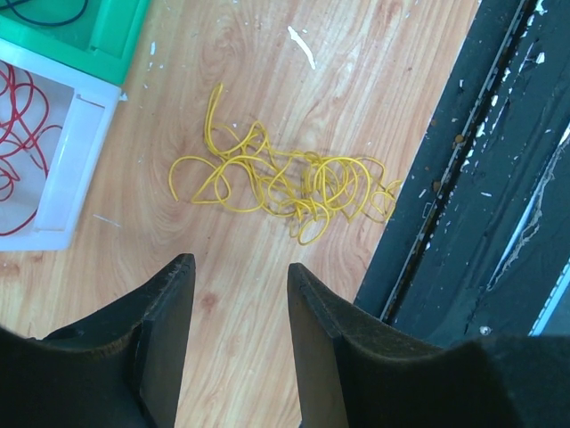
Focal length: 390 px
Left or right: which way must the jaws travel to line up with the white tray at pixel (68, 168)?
left
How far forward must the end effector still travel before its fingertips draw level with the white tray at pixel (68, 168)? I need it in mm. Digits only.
102
